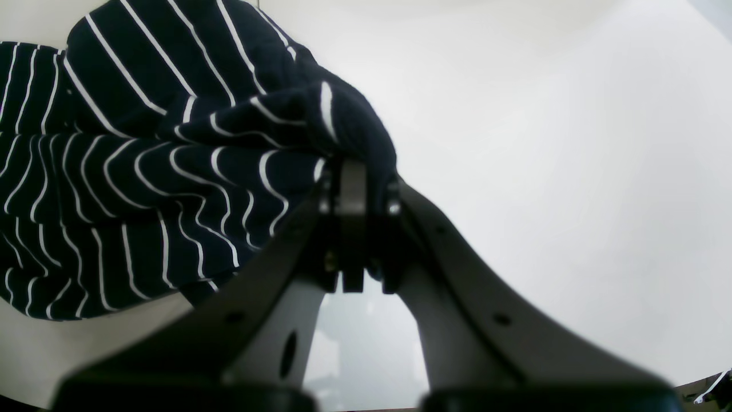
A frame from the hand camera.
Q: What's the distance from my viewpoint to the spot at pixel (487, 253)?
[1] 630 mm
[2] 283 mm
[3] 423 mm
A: [2]
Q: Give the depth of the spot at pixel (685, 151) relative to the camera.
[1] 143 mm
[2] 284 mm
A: [2]
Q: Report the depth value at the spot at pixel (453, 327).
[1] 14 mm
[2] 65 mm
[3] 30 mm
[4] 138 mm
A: [2]
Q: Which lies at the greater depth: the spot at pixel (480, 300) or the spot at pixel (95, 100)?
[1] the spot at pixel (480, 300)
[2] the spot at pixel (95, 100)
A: [2]
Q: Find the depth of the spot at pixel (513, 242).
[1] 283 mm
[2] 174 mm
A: [1]
